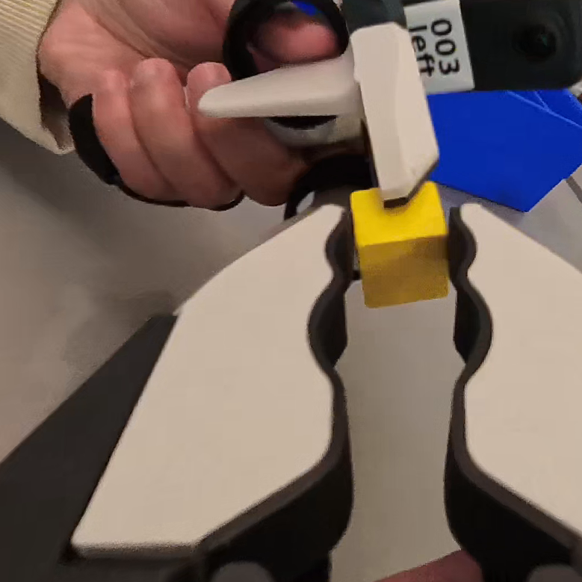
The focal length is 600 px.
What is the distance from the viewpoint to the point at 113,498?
0.073 m

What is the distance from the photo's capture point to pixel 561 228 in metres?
0.566

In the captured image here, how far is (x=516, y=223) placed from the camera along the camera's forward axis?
20.63 inches

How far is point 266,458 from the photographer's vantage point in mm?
75

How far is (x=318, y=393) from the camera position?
0.082 m
